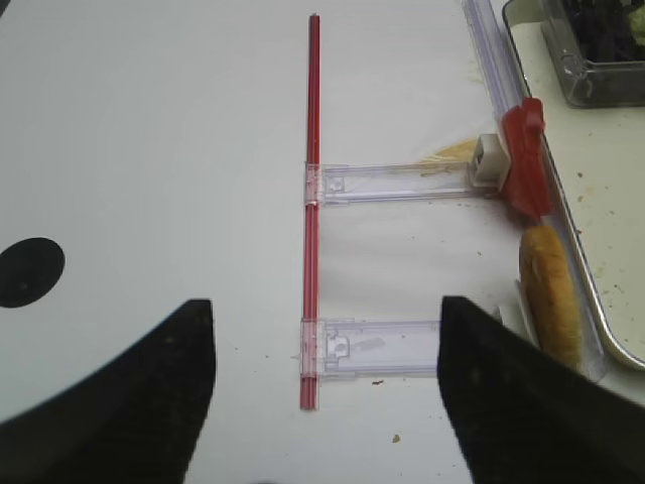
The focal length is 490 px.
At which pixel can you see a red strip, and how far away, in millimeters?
(310, 242), 378 millimeters

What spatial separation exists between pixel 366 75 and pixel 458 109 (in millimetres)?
94

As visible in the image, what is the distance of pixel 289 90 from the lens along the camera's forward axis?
47.1 cm

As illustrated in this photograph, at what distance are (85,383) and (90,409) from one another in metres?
0.010

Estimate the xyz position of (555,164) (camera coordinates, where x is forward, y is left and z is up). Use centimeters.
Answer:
(39.8, -18.6, 4.3)

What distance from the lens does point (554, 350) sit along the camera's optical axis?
0.836 ft

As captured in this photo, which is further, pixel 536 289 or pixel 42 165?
pixel 42 165

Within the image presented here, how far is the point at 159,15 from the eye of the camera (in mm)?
550

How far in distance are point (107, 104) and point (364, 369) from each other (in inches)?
13.80

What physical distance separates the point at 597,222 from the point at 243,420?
0.287 meters

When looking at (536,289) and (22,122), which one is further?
(22,122)

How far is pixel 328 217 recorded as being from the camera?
0.389m

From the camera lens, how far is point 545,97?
439 millimetres

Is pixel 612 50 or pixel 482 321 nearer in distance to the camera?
pixel 482 321

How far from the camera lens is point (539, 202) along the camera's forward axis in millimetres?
338

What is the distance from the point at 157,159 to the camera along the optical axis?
0.435 m

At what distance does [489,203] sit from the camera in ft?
1.264

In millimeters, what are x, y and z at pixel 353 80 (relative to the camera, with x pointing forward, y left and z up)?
(471, -28, 132)
